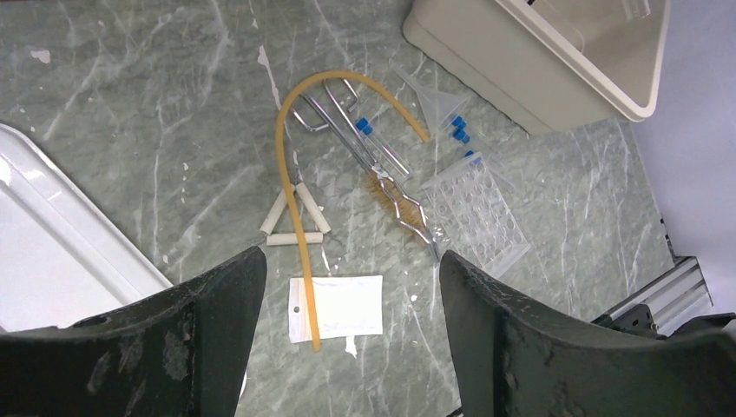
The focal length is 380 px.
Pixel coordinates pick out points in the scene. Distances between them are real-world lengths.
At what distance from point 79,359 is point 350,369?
34.5 cm

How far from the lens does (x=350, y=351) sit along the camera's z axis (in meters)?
0.37

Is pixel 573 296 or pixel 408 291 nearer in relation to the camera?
pixel 408 291

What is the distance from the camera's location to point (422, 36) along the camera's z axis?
440 mm

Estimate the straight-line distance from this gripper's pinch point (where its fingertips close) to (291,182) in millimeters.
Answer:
238

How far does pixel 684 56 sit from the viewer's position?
0.60 metres

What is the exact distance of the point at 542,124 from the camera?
0.49 m

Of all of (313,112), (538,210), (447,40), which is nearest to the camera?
(313,112)

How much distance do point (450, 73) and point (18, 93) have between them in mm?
435

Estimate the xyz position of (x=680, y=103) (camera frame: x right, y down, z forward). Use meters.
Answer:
(0.525, -0.179, 0.621)

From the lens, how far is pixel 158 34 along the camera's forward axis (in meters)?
0.34

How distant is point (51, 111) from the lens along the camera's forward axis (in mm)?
296

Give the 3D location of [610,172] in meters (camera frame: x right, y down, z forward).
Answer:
(0.394, -0.062, 0.600)

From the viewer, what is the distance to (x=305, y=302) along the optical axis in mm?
358

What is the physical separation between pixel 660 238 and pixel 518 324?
0.73 meters

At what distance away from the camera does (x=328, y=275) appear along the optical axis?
0.37m

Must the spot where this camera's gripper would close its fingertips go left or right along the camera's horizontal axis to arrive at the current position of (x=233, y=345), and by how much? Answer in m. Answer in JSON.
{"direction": "left", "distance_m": 0.034}

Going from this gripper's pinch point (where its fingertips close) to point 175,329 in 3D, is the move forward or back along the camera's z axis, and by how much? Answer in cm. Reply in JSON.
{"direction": "back", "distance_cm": 7.1}

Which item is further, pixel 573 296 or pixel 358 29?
pixel 573 296

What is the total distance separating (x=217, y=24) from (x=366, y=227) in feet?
0.82

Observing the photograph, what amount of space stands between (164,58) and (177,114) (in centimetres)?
5.3

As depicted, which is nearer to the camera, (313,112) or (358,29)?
(313,112)

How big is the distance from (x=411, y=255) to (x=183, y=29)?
1.052 ft

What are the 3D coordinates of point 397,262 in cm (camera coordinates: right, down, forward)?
(3.4, 5.7, 41.0)

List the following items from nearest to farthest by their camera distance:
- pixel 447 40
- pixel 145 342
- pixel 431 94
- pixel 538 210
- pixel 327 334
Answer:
pixel 145 342
pixel 327 334
pixel 447 40
pixel 431 94
pixel 538 210

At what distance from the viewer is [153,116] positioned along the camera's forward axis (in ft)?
1.07

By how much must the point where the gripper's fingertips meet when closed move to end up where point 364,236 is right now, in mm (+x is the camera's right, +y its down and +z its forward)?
(3, 10, 248)
